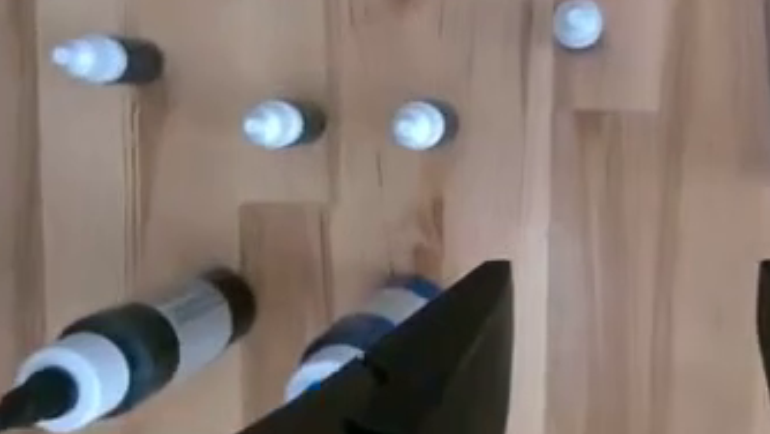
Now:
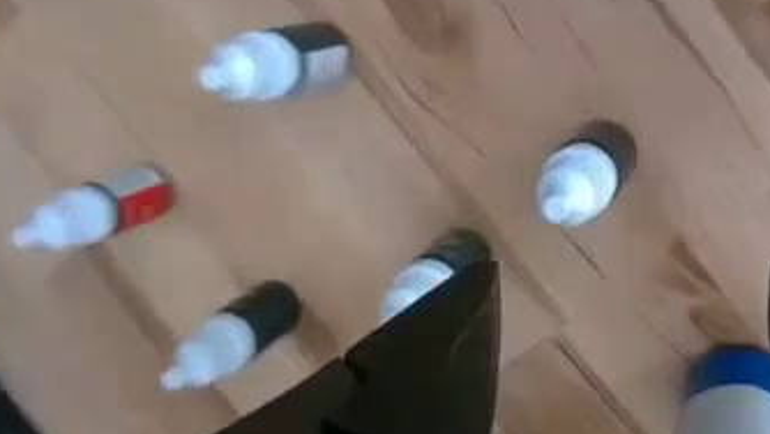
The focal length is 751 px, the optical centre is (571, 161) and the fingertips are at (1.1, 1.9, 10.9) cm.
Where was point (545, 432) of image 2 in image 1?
[266, 265]
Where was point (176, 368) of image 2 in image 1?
[68, 49]
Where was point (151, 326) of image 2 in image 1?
[21, 9]
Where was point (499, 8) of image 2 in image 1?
[440, 4]
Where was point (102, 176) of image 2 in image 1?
out of view
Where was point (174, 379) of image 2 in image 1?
[63, 56]
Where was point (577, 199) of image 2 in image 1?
[417, 132]
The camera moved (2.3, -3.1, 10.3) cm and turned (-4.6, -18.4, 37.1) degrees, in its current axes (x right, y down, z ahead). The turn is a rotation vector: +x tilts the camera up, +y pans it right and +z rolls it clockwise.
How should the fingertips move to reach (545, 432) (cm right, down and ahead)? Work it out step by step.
In image 1: (266, 265)
Lens distortion: small
With the camera's turn undone = (266, 265) rotated by (4.6, 18.4, -37.1) degrees = (604, 282)
Shift in y = 282 - 432 = -150 px
Pixels from centre = 282 - 161 = 121 px
Depth = (focal length × move down - pixels from centre × move ahead) / shift = (751 × (-3.1) - 121 × 10.3) / (-150) = (-2328.1 - 1246.3) / (-150) = -3574.4 / (-150) = 23.8 cm
Right of the camera = (x - centre x) × depth / focal length = (545 - 571) × 23.8 / 751 = -0.8 cm
Down from the camera = (y - centre y) × depth / focal length = (432 - 161) × 23.8 / 751 = 8.6 cm
Offset = (right, down, depth) - fingertips = (-0.8, 8.6, 23.8) - (1.1, 1.9, 10.9) = (-1.9, 6.7, 12.9) cm
Would the fingertips close on that exact spot? no
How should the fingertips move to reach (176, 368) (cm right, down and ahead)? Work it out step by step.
In image 1: (68, 49)
Lens distortion: small
With the camera's turn undone = (68, 49) rotated by (4.6, 18.4, -37.1) degrees = (362, 223)
Shift in x = 362 - 176 = 186 px
Pixels from centre = 362 - 571 = -209 px
Depth = (focal length × move right - pixels from centre × move ahead) / shift = (751 × 2.3 - (-209) × 10.3) / 186 = (1727.3 - (-2152.7)) / 186 = 3880 / 186 = 20.9 cm
Right of the camera = (x - centre x) × depth / focal length = (176 - 571) × 20.9 / 751 = -11.0 cm
Down from the camera = (y - centre y) × depth / focal length = (368 - 161) × 20.9 / 751 = 5.8 cm
Offset = (right, down, depth) - fingertips = (-11.0, 5.8, 20.9) - (1.1, 1.9, 10.9) = (-12.1, 3.9, 10.0) cm
Would the fingertips close on that exact spot? no
